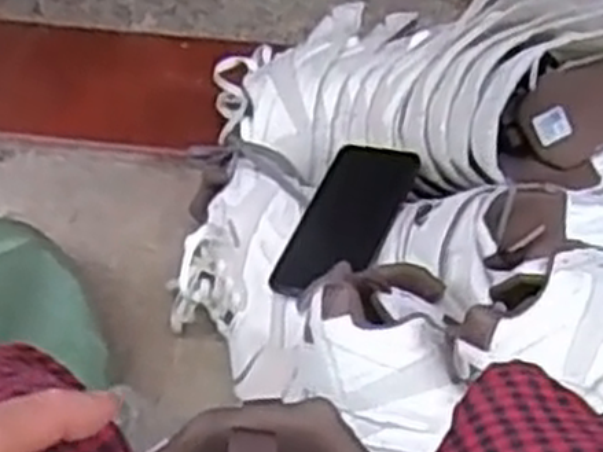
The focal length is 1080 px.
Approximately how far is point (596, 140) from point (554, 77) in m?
0.065

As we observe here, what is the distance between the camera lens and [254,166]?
0.931 m

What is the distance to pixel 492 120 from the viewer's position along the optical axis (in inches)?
33.34

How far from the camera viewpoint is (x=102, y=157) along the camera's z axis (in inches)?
43.24

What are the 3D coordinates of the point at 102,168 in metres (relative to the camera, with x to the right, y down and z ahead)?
(-0.196, -0.056, 1.089)

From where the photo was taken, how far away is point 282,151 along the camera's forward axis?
942mm

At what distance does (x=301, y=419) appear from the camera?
38.3cm

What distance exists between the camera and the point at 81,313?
816 mm

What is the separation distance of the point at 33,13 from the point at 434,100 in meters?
0.590

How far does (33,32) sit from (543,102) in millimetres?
640

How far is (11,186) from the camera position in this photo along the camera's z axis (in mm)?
1101

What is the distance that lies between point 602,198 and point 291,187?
25.6 cm

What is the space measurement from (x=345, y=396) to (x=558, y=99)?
0.325m

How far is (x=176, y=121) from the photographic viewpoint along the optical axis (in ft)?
3.904

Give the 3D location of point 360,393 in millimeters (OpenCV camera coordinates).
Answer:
(38, 109, 692)

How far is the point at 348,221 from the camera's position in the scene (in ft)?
2.840

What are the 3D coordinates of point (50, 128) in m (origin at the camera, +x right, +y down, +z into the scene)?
(-0.265, -0.102, 1.174)
